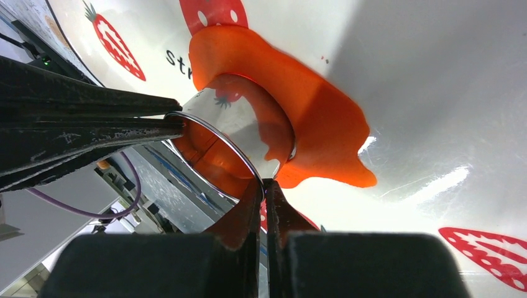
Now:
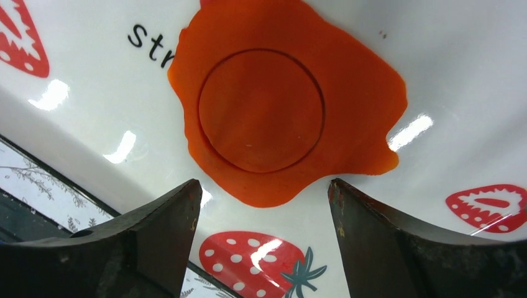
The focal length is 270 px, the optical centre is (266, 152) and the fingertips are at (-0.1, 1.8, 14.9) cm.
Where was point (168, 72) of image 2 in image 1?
[193, 82]
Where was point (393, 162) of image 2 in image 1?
[372, 180]
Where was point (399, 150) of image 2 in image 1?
[375, 170]
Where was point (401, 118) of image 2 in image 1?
[367, 141]
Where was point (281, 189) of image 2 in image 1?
[285, 177]
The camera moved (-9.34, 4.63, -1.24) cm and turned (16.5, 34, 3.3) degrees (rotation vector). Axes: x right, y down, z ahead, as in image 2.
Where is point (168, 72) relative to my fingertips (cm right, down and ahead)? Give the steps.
In image 1: (193, 82)
Lens distortion: small
Without the rotation = (193, 82) rotated by (-16.5, -34, -3.3) degrees = (-42, 163)
Disparity in x = -42 - 168 = -210 px
Pixels from centre = -42 - 266 = -308 px
Depth = (focal length · move right - pixels from centre · move ahead) / disparity = (270 · (-9.34) - (-308) · (-1.24)) / (-210) = (-2521.8 - 381.92) / (-210) = -2903.72 / (-210) = 13.8 cm
Right of the camera = (x - centre x) · depth / focal length = (168 - 266) · 13.8 / 270 = -5.0 cm
Down from the camera = (y - centre y) · depth / focal length = (72 - 152) · 13.8 / 270 = -4.1 cm
From the fingertips = (right, down, depth) - fingertips = (-5.0, -4.1, 13.8) - (-0.1, 1.8, 14.9) = (-4.9, -5.9, -1.1) cm
Is that point where the fingertips would close? no
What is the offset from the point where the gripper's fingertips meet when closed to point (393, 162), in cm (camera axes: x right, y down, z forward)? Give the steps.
In image 1: (372, 180)
Lens distortion: small
Without the rotation = (372, 180) rotated by (-16.5, -34, -3.3) degrees = (210, 260)
Disparity in x = 210 - 393 = -183 px
Pixels from centre = 210 - 266 = -56 px
Depth = (focal length · move right - pixels from centre · move ahead) / disparity = (270 · (-9.34) - (-56) · (-1.24)) / (-183) = (-2521.8 - 69.44) / (-183) = -2591.24 / (-183) = 14.2 cm
Right of the camera = (x - centre x) · depth / focal length = (393 - 266) · 14.2 / 270 = 6.7 cm
Down from the camera = (y - centre y) · depth / focal length = (162 - 152) · 14.2 / 270 = 0.5 cm
From the fingertips = (right, down, depth) - fingertips = (6.7, 0.5, 14.2) - (-0.1, 1.8, 14.9) = (6.8, -1.3, -0.7) cm
Is that point where the fingertips would close? no
